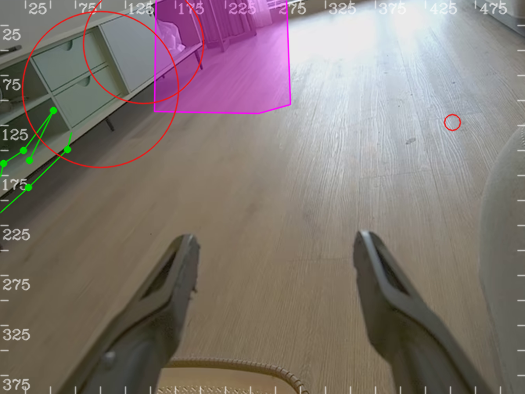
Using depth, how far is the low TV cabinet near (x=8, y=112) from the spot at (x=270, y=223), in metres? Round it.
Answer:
1.0
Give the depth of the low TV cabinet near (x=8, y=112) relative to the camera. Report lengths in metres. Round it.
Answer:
1.3
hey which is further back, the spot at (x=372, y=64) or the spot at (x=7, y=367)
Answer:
spot at (x=372, y=64)
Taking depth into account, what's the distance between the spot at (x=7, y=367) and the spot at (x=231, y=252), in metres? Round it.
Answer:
0.5
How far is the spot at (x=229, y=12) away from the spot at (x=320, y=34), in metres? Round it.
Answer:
0.9
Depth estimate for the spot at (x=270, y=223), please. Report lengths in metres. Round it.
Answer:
0.9
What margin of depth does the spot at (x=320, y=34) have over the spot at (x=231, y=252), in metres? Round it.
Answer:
1.5
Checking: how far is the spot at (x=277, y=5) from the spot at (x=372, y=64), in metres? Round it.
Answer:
1.9
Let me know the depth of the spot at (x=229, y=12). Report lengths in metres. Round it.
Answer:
3.0
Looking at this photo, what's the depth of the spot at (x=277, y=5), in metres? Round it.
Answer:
3.2
